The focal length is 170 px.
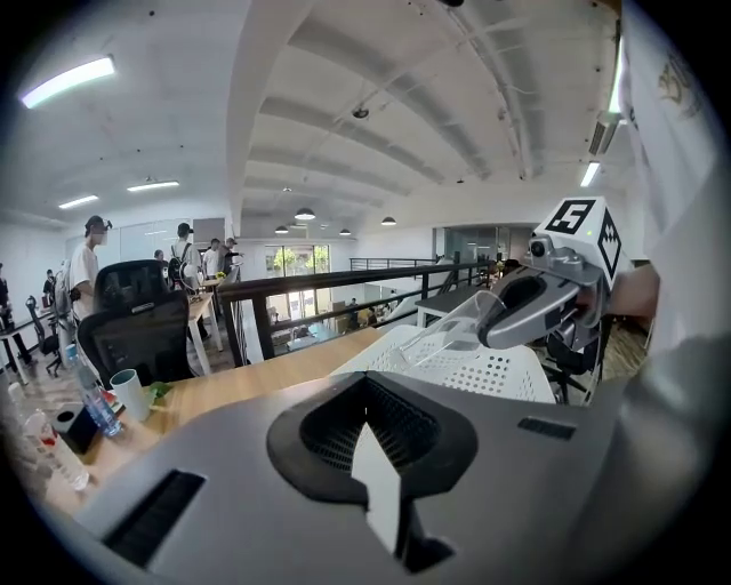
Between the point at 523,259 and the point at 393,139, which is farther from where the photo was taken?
the point at 523,259

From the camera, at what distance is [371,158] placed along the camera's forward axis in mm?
3873

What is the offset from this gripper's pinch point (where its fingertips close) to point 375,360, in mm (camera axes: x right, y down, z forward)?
(12, 67, 167)

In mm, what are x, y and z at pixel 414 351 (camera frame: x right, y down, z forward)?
(49, 60, 157)

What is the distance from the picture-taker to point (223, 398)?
0.354 metres

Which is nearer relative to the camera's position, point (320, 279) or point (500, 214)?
point (320, 279)

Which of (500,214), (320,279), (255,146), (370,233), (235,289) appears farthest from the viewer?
(370,233)

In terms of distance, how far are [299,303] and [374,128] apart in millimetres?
6866

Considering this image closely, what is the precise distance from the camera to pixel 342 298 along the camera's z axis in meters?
7.976

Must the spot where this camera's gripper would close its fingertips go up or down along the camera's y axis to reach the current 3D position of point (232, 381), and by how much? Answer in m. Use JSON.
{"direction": "down", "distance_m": 0.235}

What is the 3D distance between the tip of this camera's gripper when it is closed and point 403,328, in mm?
254

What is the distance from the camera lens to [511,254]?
509.0 centimetres

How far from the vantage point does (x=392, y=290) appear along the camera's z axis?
7083 millimetres

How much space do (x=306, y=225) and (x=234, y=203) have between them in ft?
12.449

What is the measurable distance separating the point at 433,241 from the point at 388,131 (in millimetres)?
4037

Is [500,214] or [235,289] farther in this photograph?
[500,214]

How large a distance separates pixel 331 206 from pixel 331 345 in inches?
261.89

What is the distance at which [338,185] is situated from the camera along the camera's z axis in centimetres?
511.2

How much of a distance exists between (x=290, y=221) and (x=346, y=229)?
224.1 cm

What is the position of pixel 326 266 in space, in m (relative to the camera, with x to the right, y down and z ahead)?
(-1.448, -0.867, 6.626)

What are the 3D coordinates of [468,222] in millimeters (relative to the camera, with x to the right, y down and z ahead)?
(3445, -2182, 4932)

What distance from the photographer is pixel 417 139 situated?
3058mm

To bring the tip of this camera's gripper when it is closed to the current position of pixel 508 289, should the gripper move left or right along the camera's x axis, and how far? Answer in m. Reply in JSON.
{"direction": "right", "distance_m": 0.156}

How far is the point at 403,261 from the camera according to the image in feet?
21.609

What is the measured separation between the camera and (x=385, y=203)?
21.448 ft

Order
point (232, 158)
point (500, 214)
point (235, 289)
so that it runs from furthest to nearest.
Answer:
1. point (500, 214)
2. point (232, 158)
3. point (235, 289)

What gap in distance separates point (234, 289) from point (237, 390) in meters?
0.428
